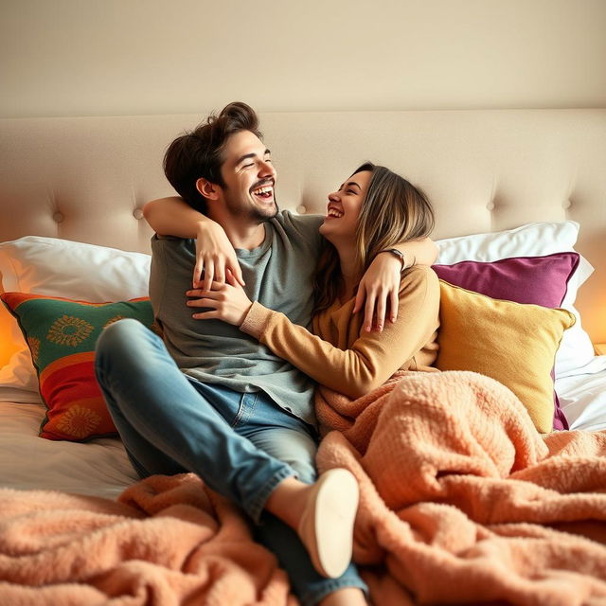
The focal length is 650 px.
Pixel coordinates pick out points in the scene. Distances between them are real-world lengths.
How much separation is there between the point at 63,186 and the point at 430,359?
4.08ft

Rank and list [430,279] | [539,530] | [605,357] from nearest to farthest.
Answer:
[539,530] → [430,279] → [605,357]

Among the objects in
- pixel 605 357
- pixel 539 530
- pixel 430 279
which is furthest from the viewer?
pixel 605 357

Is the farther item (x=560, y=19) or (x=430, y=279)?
(x=560, y=19)

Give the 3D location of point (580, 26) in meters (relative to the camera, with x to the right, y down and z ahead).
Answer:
(0.93, -0.92, 2.15)

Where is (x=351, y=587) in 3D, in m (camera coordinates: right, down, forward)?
(0.06, 0.37, 0.85)

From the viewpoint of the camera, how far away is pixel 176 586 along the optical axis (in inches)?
32.4

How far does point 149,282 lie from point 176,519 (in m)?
0.84

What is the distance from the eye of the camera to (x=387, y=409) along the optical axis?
3.63 feet

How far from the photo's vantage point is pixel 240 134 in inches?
61.5

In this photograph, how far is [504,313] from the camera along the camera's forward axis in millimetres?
1496

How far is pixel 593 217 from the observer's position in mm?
2078

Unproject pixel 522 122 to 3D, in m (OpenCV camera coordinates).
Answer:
(0.70, -0.58, 2.06)

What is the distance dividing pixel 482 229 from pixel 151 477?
135cm

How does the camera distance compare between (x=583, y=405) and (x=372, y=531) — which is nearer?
(x=372, y=531)

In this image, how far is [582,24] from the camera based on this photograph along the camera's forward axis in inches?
84.7

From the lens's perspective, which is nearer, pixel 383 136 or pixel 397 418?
pixel 397 418

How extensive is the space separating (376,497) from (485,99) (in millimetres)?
1638

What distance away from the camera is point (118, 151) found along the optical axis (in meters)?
1.99

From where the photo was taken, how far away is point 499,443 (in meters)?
1.08

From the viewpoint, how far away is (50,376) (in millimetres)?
1523

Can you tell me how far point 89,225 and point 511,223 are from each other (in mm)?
1326

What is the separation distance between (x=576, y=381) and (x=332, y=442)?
0.89 metres
